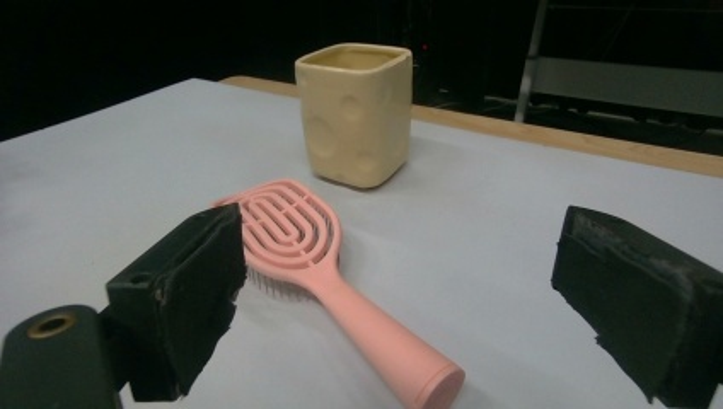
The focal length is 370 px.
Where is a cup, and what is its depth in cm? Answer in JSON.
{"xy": [352, 75], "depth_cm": 28.1}
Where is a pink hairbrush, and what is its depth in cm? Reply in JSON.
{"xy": [290, 222], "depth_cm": 26.2}
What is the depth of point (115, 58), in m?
0.697
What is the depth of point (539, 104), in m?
1.911
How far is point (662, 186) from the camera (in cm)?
32.6
